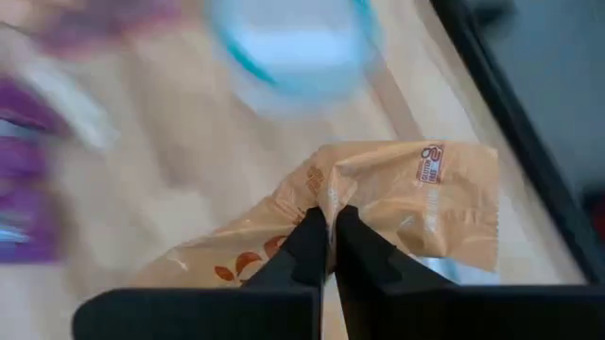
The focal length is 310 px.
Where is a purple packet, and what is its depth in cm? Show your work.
Location: (28, 230)
Opposite edges: (28, 187), (28, 261)
Apparent span = 261 - 187 = 74 px
Actual span ≈ 5.0 cm
Distance = focal length * actual span / apparent span = 310 * 5.0 / 74 = 20.9 cm
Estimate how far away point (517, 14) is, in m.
0.353
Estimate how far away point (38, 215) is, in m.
0.210
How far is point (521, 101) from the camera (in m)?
0.334
